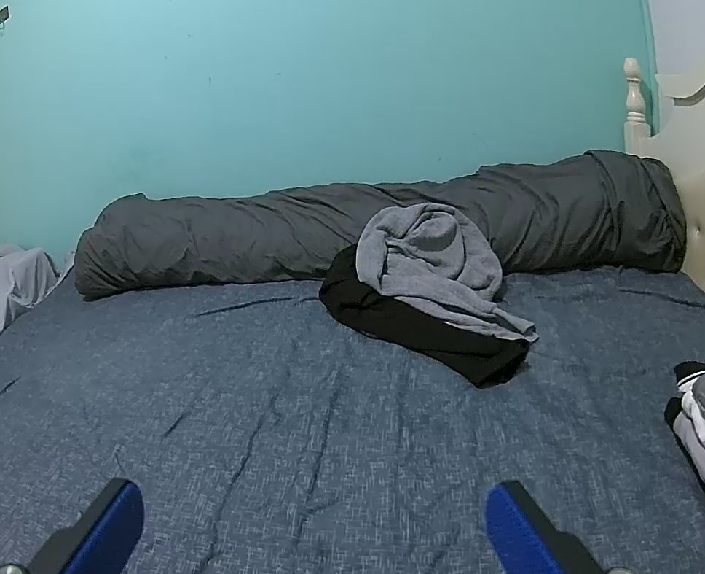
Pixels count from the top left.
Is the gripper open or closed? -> The gripper is open.
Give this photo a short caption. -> Clothes left on a bed
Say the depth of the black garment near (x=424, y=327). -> It's roughly 32.8 in from the lens.
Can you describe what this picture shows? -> A grey garment and a black one lie crumpled on a bed with a dark blue sheet, in front of a long grey roll of bedding and a turquoise wall.
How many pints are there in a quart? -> There are two pints in a quart.
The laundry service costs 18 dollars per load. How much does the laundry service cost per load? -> 18 dollars
